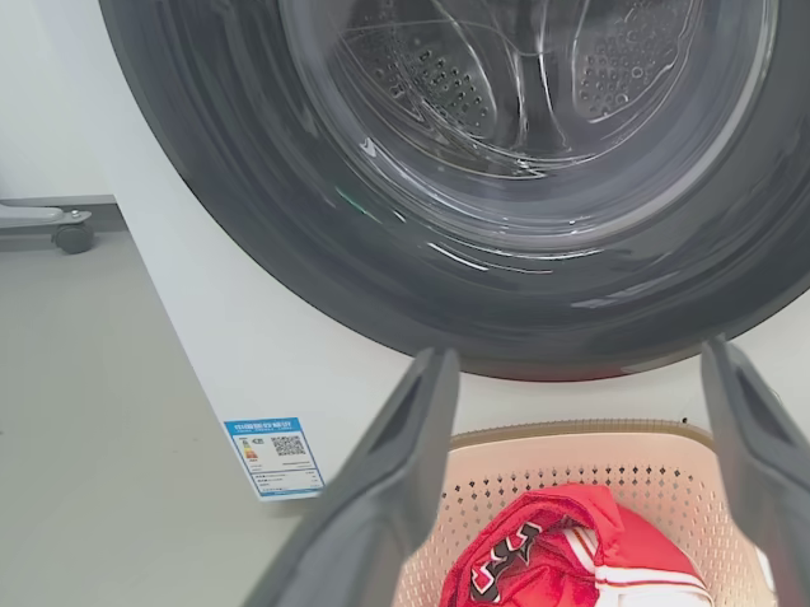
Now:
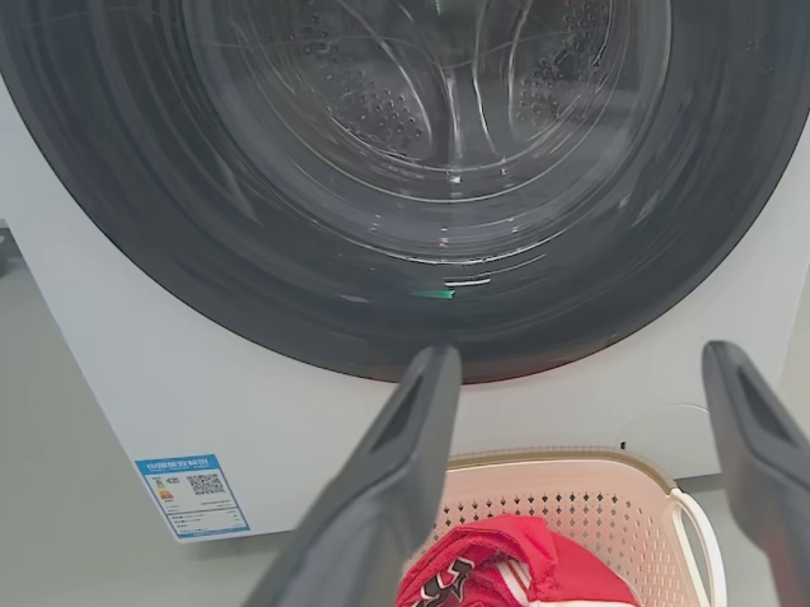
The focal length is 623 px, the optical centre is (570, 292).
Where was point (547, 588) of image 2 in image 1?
[613, 554]
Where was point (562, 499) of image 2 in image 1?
[626, 471]
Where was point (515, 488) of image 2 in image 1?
[581, 458]
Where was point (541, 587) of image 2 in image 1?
[608, 552]
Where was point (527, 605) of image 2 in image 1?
[593, 570]
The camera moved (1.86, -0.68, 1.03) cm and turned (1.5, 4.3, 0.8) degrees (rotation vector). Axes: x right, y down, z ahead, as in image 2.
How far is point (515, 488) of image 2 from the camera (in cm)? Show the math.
Match in image 1: (581, 458)
Lens distortion: small
Corrected for the turn = (581, 458) rotated by (-1.5, -4.3, -0.8) degrees = (537, 476)
Shift in x = 537 - 515 = 22 px
Pixels from centre = 537 - 570 = -33 px
Depth = (focal length · move right - pixels from centre · move ahead) / shift = (623 · 1.86 - (-33) · 1.03) / 22 = (1158.78 - (-33.99)) / 22 = 1192.77 / 22 = 54.2 cm
